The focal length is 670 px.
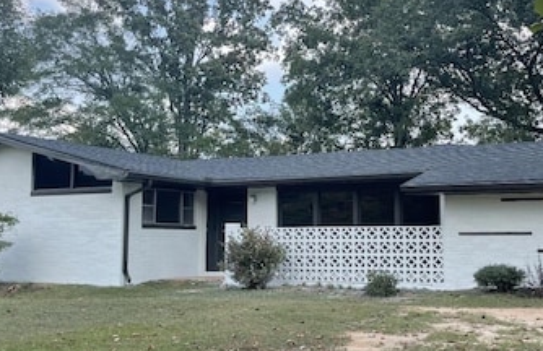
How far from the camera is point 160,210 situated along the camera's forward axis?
57.5ft

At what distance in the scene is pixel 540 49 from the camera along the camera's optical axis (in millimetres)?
25823

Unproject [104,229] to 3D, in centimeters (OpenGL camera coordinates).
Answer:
(-386, -129, -1631)

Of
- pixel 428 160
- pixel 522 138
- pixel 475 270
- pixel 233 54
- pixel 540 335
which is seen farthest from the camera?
pixel 233 54

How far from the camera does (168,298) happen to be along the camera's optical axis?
13.4 meters

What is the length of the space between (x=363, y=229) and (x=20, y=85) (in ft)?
26.2

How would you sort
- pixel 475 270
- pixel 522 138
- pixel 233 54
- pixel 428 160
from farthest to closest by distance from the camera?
1. pixel 233 54
2. pixel 522 138
3. pixel 428 160
4. pixel 475 270

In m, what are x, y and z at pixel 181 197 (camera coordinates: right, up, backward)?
(-2.36, -0.59, -18.24)

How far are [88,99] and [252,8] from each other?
384 inches

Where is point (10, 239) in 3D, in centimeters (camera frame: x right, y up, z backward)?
(-647, -162, -1770)

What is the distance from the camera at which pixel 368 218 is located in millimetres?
17039

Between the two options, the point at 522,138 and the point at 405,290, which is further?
the point at 522,138

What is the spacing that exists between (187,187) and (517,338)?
11760 millimetres

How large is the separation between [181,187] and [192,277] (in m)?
2.39

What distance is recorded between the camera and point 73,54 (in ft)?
116

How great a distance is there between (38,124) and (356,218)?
73.0 ft

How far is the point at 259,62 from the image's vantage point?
36257 millimetres

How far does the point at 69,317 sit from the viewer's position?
34.0 ft

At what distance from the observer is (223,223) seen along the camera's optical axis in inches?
744

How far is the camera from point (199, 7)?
120ft

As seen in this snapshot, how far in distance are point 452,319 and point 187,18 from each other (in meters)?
29.0

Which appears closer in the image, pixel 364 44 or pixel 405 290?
pixel 405 290

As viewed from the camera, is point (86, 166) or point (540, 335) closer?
point (540, 335)
